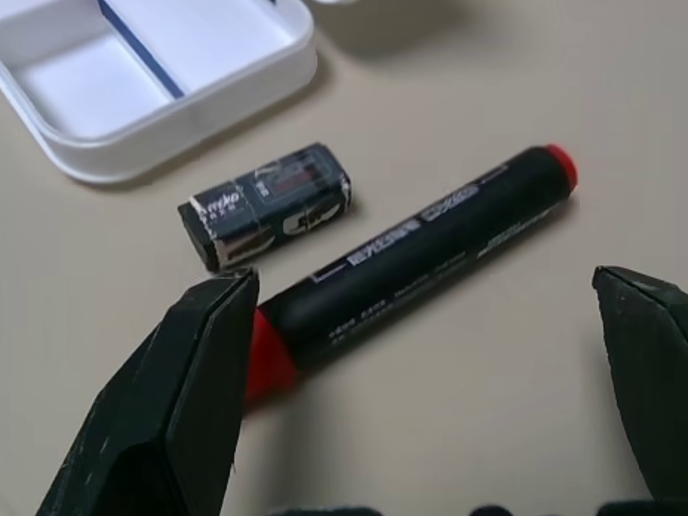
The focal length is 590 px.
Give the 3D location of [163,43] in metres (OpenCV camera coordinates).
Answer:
(-0.057, -0.068, 0.189)

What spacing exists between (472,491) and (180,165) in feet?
0.38

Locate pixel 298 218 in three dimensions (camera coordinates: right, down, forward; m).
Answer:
(-0.012, -0.010, 0.153)

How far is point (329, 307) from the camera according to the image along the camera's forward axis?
13.2cm

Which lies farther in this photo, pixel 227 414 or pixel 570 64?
pixel 570 64

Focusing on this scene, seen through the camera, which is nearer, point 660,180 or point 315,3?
point 660,180

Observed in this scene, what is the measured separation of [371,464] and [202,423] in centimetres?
5.5

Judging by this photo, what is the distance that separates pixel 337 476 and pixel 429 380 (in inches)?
1.21

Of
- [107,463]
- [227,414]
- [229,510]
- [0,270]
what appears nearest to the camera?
[107,463]

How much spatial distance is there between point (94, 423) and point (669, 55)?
211 millimetres

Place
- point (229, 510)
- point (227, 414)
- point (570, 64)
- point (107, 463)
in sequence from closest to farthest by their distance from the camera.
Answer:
point (107, 463)
point (227, 414)
point (229, 510)
point (570, 64)

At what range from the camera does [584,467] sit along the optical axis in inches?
5.11

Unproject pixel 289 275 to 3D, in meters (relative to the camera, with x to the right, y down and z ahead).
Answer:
(-0.014, 0.004, 0.153)

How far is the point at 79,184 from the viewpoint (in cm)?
16.6

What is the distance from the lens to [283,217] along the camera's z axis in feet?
0.49

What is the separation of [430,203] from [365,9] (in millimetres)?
84

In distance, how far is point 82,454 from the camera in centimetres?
7.3

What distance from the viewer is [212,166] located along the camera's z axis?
0.557ft

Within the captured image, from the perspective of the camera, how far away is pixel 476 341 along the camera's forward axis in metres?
0.14

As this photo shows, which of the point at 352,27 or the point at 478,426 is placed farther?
the point at 352,27

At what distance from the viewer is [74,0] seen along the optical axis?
188 millimetres

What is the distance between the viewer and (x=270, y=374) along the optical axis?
0.13m

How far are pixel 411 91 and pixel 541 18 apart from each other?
62 millimetres
